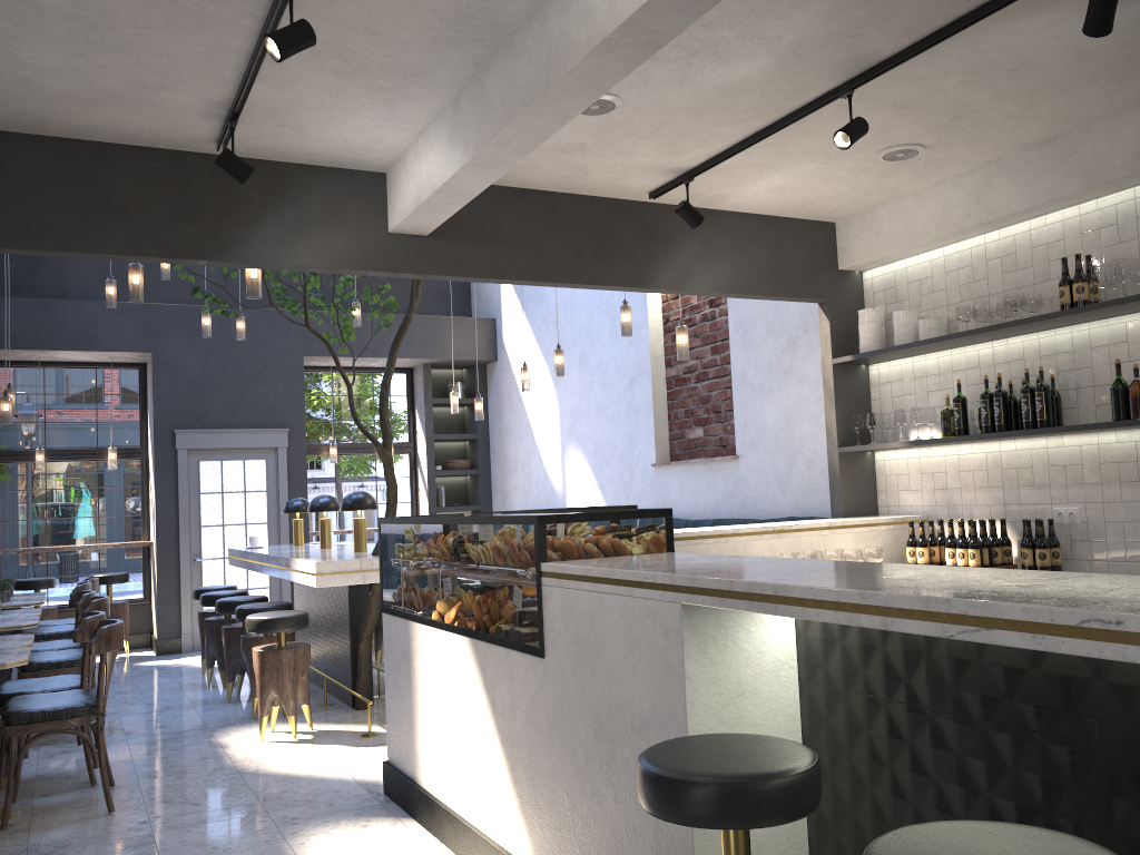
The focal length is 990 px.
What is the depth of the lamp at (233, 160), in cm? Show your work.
Edge pixels: (229, 128), (251, 175)
True span: about 21.3 cm
Span in pixels = sqrt((251 - 229)^2 + (175 - 128)^2) = 52 px
Depth = focal length * true span / span in pixels = 990 * 21.3 / 52 = 405.5 cm
